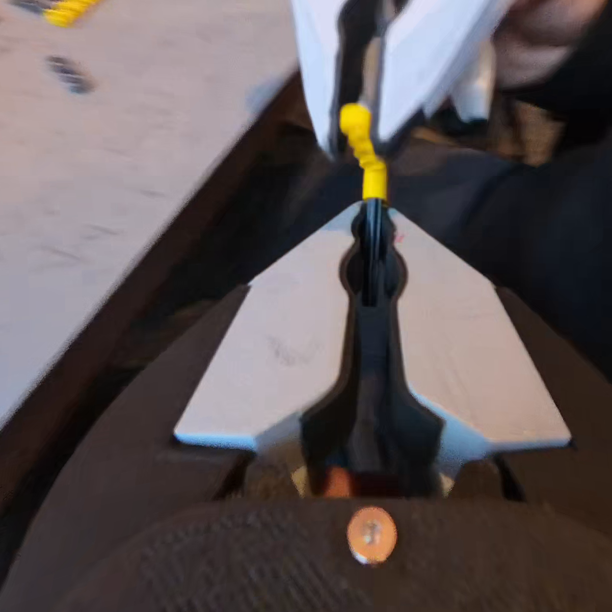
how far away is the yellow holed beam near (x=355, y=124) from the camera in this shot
9.1 centimeters
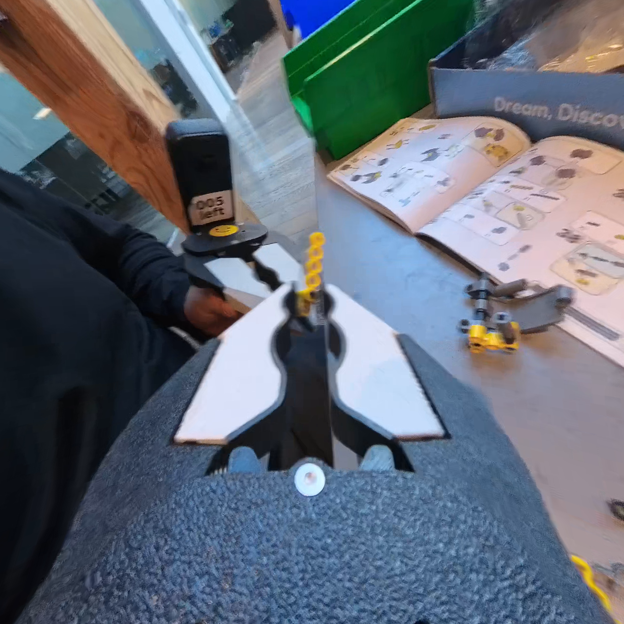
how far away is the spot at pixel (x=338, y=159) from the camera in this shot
38.1 centimeters
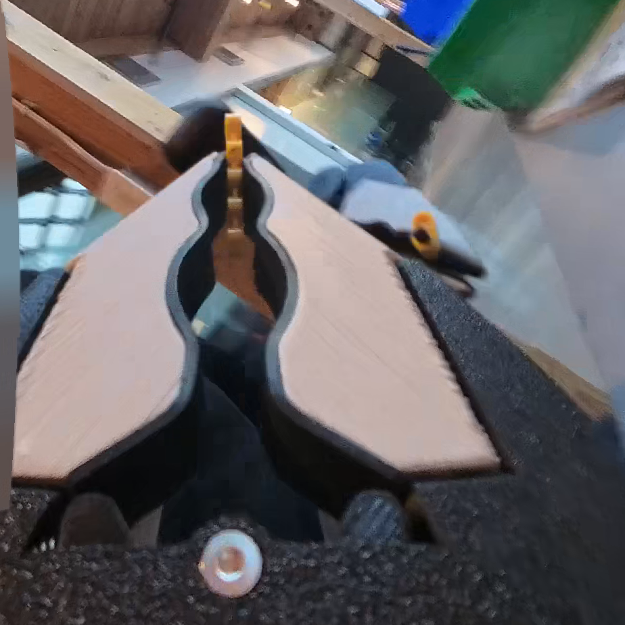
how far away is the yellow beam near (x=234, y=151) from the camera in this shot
13.3 centimeters
